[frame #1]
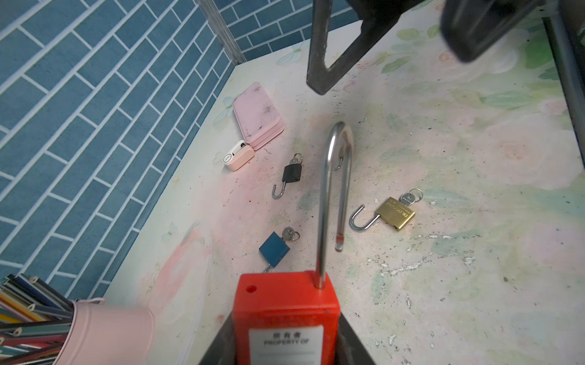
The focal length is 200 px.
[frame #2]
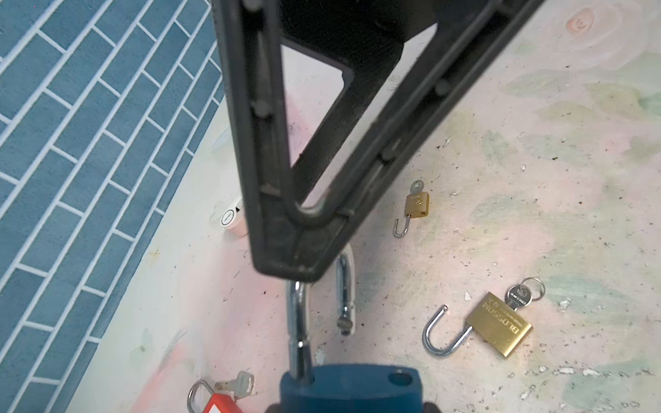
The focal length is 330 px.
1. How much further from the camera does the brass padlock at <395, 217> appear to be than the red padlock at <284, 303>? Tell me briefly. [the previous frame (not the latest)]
The brass padlock at <395, 217> is farther by 17.5 cm.
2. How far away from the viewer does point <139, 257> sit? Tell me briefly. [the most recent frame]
Approximately 59.8 cm.
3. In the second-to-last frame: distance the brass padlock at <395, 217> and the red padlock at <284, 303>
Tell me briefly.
My estimate is 22.1 cm.
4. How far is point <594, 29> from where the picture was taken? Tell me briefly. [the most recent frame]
Maybe 30.1 cm.
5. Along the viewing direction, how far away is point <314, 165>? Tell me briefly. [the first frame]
About 35.7 cm.
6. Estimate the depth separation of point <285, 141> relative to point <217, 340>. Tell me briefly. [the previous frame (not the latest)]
That's about 34.6 cm.
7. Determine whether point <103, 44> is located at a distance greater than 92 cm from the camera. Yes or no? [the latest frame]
No.
